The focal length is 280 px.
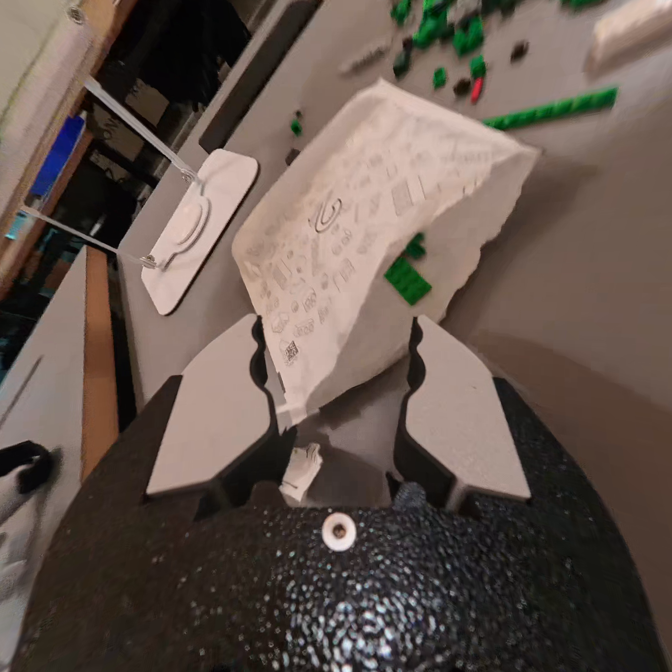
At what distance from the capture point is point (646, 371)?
0.109 meters

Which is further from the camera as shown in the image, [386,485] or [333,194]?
[333,194]

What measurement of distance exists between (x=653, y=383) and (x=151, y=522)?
0.167 meters

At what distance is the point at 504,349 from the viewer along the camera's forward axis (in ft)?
0.456

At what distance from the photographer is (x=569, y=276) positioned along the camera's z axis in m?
0.133

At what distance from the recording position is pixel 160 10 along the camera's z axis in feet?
3.575

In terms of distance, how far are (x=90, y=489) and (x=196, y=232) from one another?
365 millimetres

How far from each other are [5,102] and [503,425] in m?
0.419

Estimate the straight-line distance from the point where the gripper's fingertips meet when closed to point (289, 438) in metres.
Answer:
0.094

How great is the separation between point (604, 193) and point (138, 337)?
0.477 metres

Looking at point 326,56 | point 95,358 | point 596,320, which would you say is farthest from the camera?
point 95,358

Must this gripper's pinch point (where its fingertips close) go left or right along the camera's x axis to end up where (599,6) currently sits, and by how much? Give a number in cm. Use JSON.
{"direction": "right", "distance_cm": 15.1}

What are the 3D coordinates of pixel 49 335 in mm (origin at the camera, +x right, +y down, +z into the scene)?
(-497, 0, 488)

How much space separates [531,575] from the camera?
0.045 meters

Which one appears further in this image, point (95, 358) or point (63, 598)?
point (95, 358)

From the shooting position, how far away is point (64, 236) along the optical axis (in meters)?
1.387

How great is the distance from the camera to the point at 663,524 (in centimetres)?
9.7

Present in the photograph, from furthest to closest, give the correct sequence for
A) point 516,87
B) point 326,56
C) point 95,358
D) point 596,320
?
point 95,358
point 326,56
point 516,87
point 596,320

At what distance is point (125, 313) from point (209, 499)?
0.491m

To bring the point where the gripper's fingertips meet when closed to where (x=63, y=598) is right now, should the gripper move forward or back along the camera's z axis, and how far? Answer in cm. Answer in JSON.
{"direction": "back", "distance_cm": 9.9}

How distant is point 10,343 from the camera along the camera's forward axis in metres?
1.931

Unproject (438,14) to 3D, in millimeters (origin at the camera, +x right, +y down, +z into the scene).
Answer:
(85, -269, 236)

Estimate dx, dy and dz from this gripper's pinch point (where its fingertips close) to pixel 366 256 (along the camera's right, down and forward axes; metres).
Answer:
(0.016, -0.034, 0.008)

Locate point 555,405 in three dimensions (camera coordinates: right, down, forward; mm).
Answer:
(95, 30, 122)

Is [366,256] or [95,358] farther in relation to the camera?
[95,358]

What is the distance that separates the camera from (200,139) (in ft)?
1.573

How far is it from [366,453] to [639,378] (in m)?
0.125
